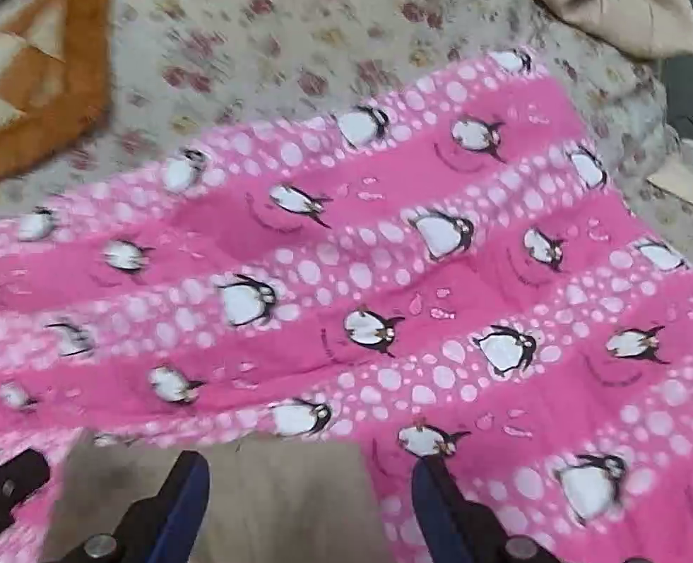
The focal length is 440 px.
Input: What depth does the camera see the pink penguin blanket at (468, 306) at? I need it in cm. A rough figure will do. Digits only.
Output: 37
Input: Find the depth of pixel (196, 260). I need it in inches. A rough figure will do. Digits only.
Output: 15
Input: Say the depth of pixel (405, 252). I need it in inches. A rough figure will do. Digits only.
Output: 15
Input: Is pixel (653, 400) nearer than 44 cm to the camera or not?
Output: yes
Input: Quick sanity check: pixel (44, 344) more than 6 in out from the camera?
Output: yes
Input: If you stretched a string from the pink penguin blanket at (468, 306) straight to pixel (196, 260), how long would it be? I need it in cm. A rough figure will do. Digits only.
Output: 25
